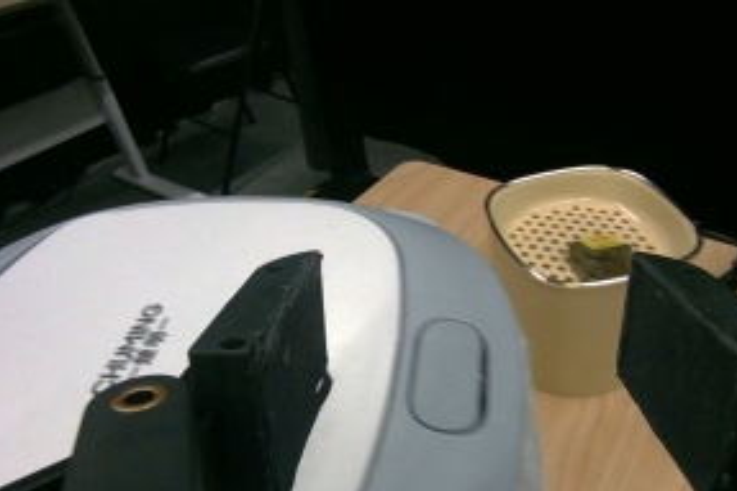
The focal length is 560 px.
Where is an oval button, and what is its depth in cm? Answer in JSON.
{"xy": [450, 374], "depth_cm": 15.7}
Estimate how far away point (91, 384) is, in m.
0.160
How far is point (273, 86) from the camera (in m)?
2.441
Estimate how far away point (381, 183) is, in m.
0.707
